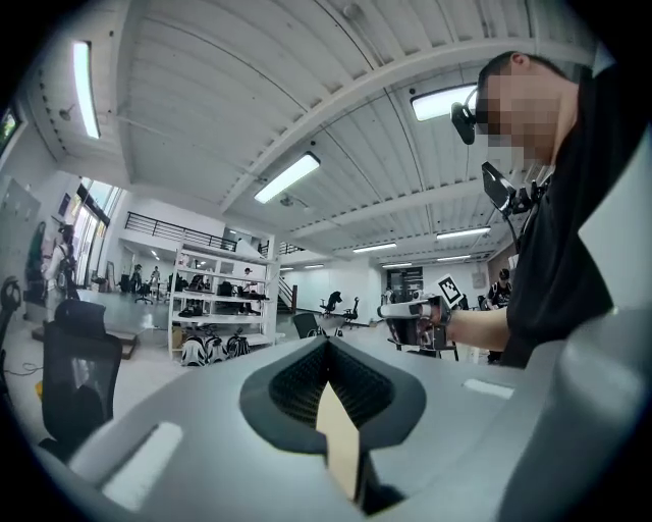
[request] Please report the distance between the lens and the spot at pixel column 210, row 184. Use metres.
[reply] Looks like 2.14 metres.
[request] From the viewpoint of this shot, is the spot at pixel column 446, row 166 under 3 metres away? (Y/N)
[reply] Y.
[request] For the spot at pixel column 392, row 181 and the spot at pixel column 262, row 129, whose distance to the camera is larger?
[reply] The spot at pixel column 392, row 181.
[request] What's the additional depth of the spot at pixel column 354, row 282 compared with the spot at pixel column 400, row 181 (metres)?
[reply] 3.40 metres.
[request] Checking: how far is the spot at pixel column 374, row 232 from my camera right now (metres)?
[reply] Depth: 4.03 metres.
